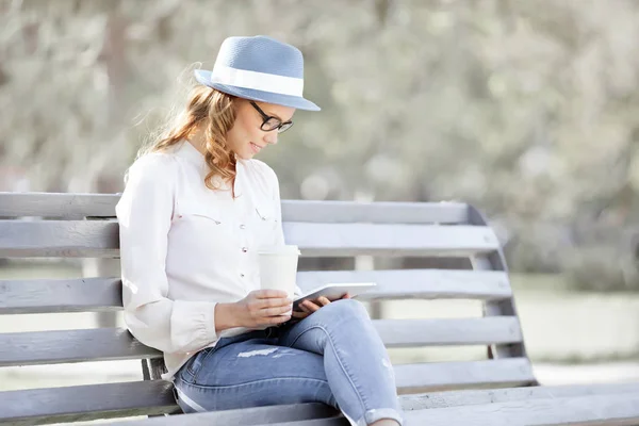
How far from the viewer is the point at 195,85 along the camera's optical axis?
687 cm

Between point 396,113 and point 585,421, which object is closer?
point 585,421

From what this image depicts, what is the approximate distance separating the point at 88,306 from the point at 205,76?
30.3 inches

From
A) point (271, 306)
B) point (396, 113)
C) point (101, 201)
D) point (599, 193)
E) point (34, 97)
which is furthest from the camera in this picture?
point (599, 193)

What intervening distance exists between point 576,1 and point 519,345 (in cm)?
1337

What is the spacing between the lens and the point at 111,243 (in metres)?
6.82

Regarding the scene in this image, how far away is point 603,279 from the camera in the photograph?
126 feet

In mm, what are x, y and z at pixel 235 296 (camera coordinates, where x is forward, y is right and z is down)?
(6441, -239, 239)

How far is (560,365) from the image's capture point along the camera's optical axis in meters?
19.7

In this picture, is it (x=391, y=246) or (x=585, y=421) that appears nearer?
(x=585, y=421)

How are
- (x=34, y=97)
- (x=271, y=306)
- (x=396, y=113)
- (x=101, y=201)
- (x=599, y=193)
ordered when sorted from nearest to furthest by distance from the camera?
(x=271, y=306) < (x=101, y=201) < (x=34, y=97) < (x=396, y=113) < (x=599, y=193)

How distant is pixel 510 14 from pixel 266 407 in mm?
15613

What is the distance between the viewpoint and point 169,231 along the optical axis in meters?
6.37

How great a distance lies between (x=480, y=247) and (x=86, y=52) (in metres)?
10.9

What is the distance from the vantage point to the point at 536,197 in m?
36.4

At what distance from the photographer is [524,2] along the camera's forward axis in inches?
832

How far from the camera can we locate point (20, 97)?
63.4 feet

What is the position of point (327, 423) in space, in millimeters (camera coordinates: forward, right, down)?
(5937, 21, 554)

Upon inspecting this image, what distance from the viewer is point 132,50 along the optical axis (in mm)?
19109

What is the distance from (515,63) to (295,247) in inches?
662

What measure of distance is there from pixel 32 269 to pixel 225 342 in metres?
45.7

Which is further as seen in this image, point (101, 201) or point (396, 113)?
point (396, 113)

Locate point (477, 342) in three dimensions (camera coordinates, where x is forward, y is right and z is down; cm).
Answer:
(835, 59, 48)
